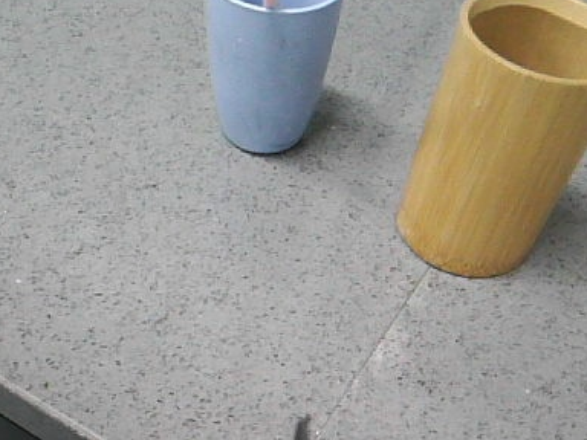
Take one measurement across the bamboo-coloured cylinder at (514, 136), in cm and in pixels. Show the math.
Actual size ~ 7.7 cm
Edges: (435, 96), (576, 167)
Size in pixels = sqrt((576 - 435)**2 + (167 - 96)**2) = 158 px
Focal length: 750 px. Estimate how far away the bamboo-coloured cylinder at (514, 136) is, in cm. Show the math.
Depth = focal length * actual size / size in pixels = 750 * 7.7 / 158 = 36.6 cm
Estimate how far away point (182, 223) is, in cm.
43.4
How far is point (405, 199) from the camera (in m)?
0.430
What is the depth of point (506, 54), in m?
0.397
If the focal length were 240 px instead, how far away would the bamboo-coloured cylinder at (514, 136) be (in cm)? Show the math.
Depth = focal length * actual size / size in pixels = 240 * 7.7 / 158 = 11.7 cm
